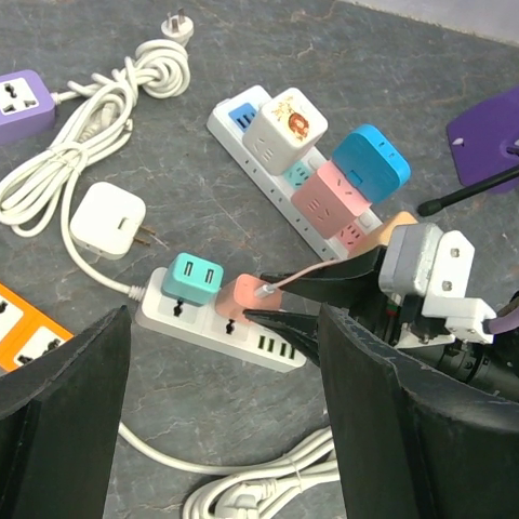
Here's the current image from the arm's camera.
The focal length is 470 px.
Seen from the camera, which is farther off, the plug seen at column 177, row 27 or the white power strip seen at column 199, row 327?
the plug
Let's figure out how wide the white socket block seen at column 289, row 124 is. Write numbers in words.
eight centimetres
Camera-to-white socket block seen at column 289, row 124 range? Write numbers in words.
forty-five centimetres
